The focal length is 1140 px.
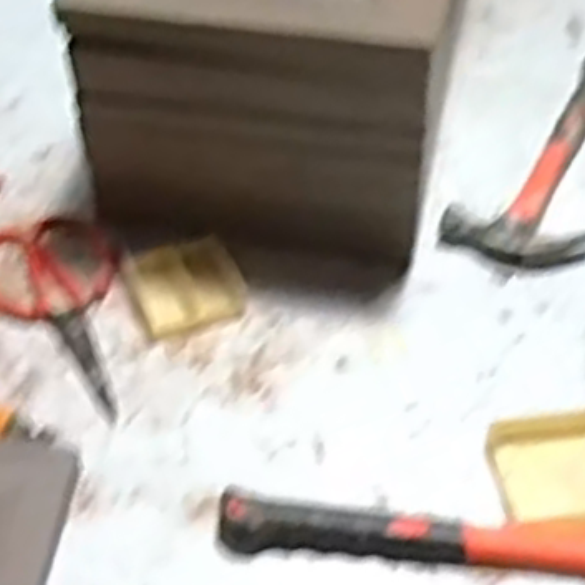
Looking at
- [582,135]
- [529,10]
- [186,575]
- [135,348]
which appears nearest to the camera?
[186,575]

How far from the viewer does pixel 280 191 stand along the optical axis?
0.766 metres

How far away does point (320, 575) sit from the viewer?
62.1 cm

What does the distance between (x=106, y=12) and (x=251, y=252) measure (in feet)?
0.619

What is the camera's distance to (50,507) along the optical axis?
0.525 m

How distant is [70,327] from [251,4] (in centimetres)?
23.7

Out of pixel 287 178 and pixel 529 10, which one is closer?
pixel 287 178

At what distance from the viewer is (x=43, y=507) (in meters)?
0.523

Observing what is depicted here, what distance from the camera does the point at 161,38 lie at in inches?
27.62

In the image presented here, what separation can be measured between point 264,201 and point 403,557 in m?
0.267

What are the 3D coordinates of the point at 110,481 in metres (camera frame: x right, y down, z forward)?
(-0.108, 0.112, 0.668)

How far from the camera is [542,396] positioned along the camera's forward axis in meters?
0.718

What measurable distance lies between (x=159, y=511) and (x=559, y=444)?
9.54 inches

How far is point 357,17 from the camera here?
0.688 m

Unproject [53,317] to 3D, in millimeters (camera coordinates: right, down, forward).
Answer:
(-159, 17, 759)

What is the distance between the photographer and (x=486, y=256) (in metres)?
0.791

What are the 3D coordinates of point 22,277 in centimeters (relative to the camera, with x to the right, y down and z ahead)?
(-18.4, -1.0, 78.1)

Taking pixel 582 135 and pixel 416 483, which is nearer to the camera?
pixel 416 483

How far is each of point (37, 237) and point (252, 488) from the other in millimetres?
257

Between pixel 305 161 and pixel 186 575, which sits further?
pixel 305 161

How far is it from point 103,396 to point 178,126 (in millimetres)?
181

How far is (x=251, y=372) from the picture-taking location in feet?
2.400

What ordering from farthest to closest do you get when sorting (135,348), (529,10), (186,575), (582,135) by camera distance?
(529,10)
(582,135)
(135,348)
(186,575)
